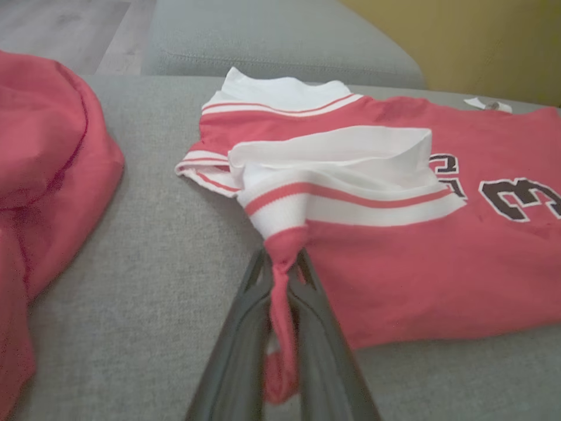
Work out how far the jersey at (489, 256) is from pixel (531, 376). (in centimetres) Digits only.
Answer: 6.3
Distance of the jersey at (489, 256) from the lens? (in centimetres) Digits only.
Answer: 14.3
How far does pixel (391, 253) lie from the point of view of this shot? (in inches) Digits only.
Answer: 5.1
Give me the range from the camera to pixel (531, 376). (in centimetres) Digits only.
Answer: 13.4
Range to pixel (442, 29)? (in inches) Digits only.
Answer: 23.7
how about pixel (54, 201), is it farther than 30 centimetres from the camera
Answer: No.
